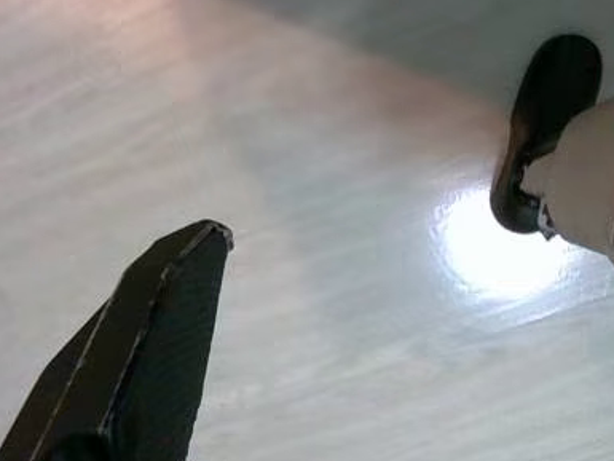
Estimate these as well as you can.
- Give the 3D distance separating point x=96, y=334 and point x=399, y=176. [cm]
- A string stretched from point x=96, y=334 to point x=399, y=176 would measure 53.5 cm.
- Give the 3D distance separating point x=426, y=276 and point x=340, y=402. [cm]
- A string stretched from point x=426, y=276 to point x=340, y=402 would measure 16.0 cm.
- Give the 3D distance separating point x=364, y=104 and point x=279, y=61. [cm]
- A string stretched from point x=364, y=104 to point x=279, y=61 would measure 8.6 cm.
